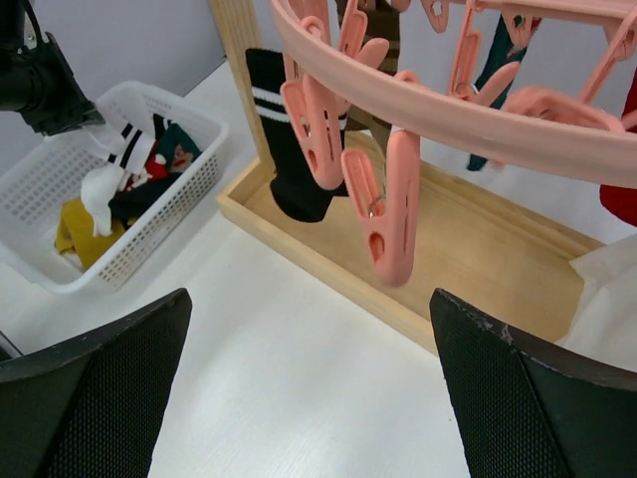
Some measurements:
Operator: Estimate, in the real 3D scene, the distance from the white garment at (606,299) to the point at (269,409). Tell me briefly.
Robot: ~41.1cm
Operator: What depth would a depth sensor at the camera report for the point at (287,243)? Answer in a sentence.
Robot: I'd say 55.0cm.
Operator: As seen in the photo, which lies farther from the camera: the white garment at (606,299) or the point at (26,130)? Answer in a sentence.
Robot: The point at (26,130) is the more distant one.
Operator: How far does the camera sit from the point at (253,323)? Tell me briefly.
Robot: 54.6cm or so.
